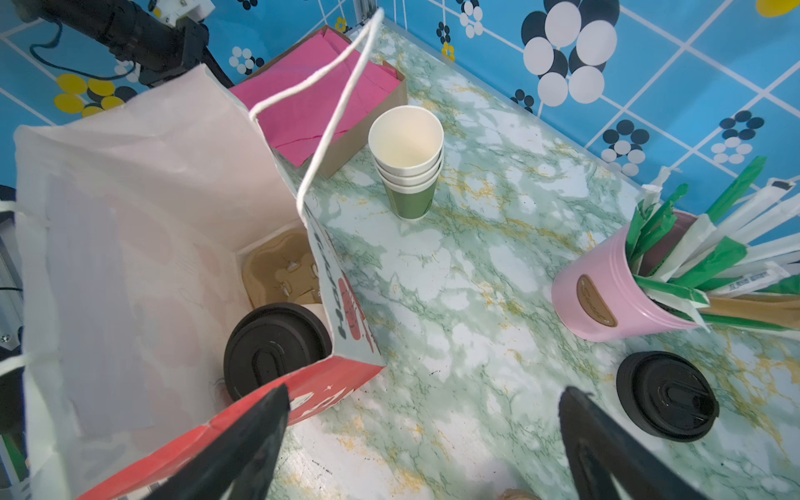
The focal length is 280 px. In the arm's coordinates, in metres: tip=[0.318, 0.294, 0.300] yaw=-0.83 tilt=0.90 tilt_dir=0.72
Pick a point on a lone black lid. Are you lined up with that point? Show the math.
Lone black lid: pixel (666, 396)
Going straight down, the gripper lands at: (408, 390)
Offset right in the image ≈ 0.291 m
Offset up in the image ≈ -0.002 m
Image right, in the arm's axes = (cos(yaw), sin(yaw)) = (cos(-0.83), sin(-0.83)) = (0.675, -0.738)
Image up, in the arm's axes = (-sin(yaw), cos(yaw)) = (0.738, 0.675)
Move = offset right · image right + offset up · image up = 0.291 · (0.675, -0.738) + (-0.002) · (0.738, 0.675) = (0.195, -0.216) m
New position = tip + move = (0.318, 0.294) + (0.195, -0.216) = (0.513, 0.078) m
Length of the move = √(0.195² + (-0.216)²) = 0.291 m
Lined up (within 0.02 m)? 0.291 ≥ 0.02, so no
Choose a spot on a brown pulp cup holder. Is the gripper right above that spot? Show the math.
Brown pulp cup holder: pixel (282, 268)
Going straight down, the gripper lands at: (408, 390)
Offset right in the image ≈ -0.186 m
Offset up in the image ≈ 0.145 m
Image right, in the arm's axes = (cos(yaw), sin(yaw)) = (cos(-0.83), sin(-0.83)) = (0.675, -0.738)
Image up, in the arm's axes = (-sin(yaw), cos(yaw)) = (0.738, 0.675)
Move = offset right · image right + offset up · image up = -0.186 · (0.675, -0.738) + 0.145 · (0.738, 0.675) = (-0.019, 0.235) m
New position = tip + move = (0.318, 0.294) + (-0.019, 0.235) = (0.299, 0.529) m
Length of the move = √((-0.019)² + 0.235²) = 0.236 m
Lined up (within 0.02 m)? 0.236 ≥ 0.02, so no
